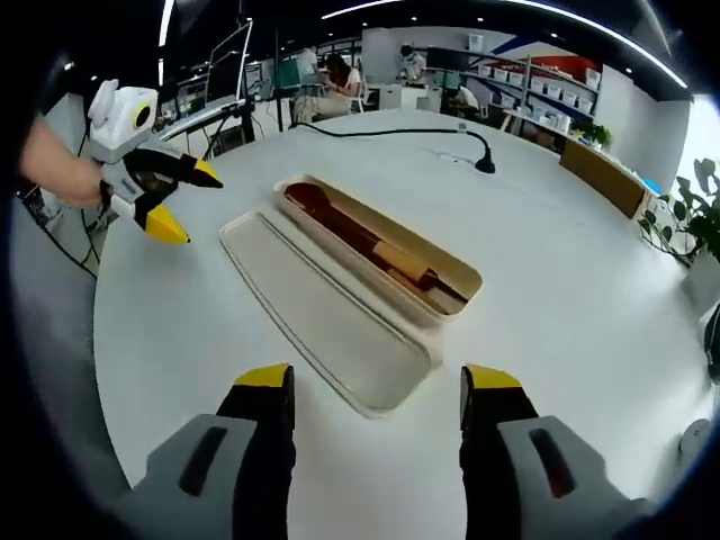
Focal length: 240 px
Range to the surface at (462, 116)? [mm] Return JSON.
Answer: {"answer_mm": 3654}
How much distance separates the camera from the flat beige lid at (321, 309)? [mm] Return JSON.
Answer: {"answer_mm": 162}
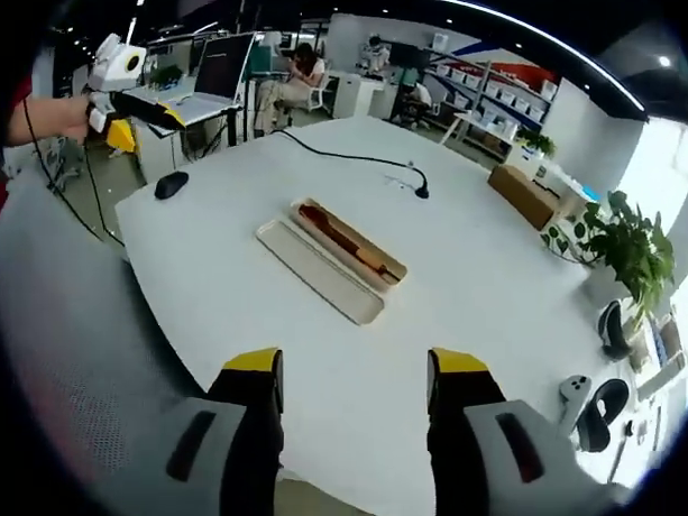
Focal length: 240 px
Range to the large white round table at (203, 265)? [mm] Return JSON.
Answer: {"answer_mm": 324}
How much distance separates the camera from the black mouse at (171, 185)? [mm] Return JSON.
Answer: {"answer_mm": 412}
